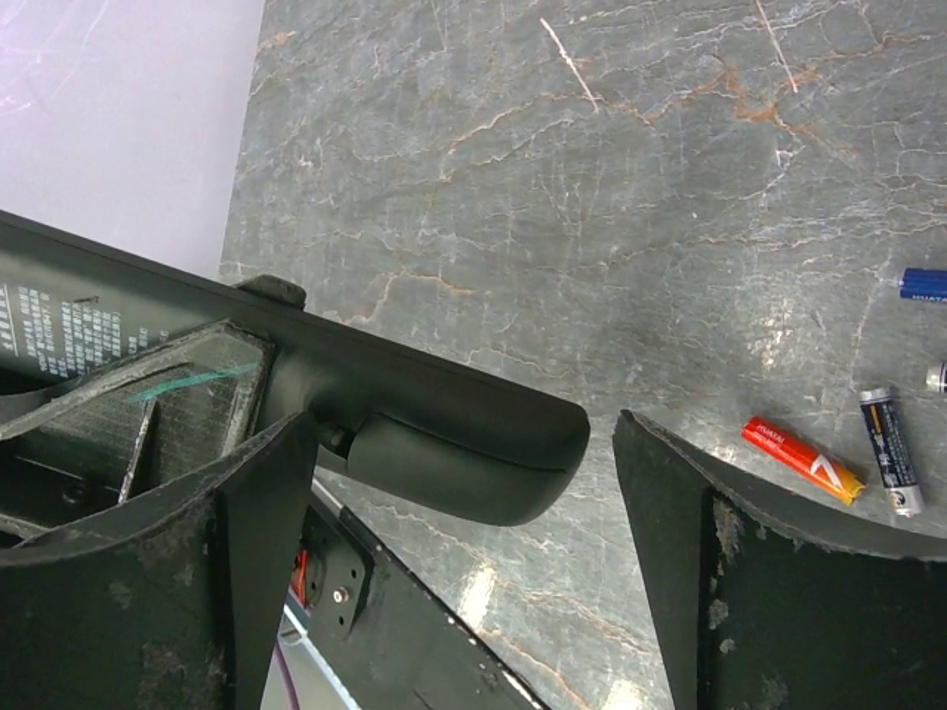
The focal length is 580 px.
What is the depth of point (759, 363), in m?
0.23
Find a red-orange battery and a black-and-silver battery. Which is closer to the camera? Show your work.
Red-orange battery: at (780, 444), depth ≈ 21.3 cm
Black-and-silver battery: at (890, 443), depth ≈ 19.0 cm
Compare the depths: 19.0 < 21.3
Answer: black-and-silver battery
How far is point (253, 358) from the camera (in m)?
0.14
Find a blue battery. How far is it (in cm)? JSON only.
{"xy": [922, 284], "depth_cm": 18.5}
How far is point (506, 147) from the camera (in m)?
0.32
